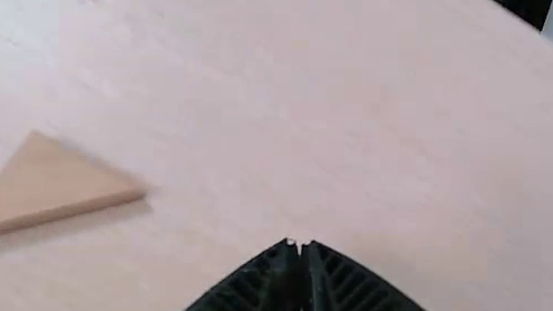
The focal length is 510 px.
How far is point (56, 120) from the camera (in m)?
0.15
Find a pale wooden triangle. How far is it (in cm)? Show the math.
Location: (55, 186)
Opposite edges: (48, 136), (68, 218)
Size in pixels = √((68 − 48)² + (218 − 136)²) = 84 px
Physical size ≈ 2.5 cm
Depth = focal length × physical size ÷ size in pixels = 510 × 2.5 ÷ 84 = 15.2 cm
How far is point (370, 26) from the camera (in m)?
0.19
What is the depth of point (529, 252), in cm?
19.0
